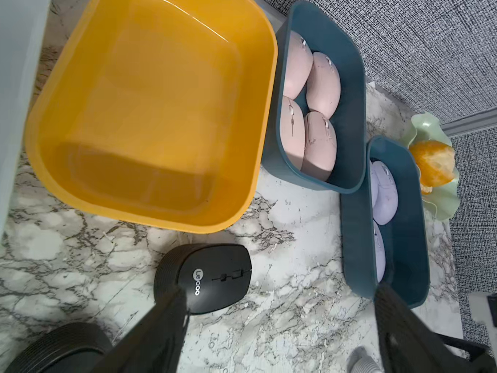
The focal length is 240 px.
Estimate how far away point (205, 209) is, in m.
0.249
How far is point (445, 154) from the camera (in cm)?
48.2
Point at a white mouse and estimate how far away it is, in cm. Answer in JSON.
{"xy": [385, 205], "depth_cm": 40.8}
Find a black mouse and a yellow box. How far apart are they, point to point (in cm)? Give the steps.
Black mouse: pixel (208, 269), depth ≈ 22.3 cm
Yellow box: pixel (145, 126), depth ≈ 23.8 cm
Difference in the image plane ≈ 14.0 cm
Depth difference = 23.8 − 22.3 = 1.5 cm
Total distance = √(difference in the image plane² + depth difference²) = √(14.0² + 1.5²) = 14.1 cm
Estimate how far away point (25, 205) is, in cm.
18.0
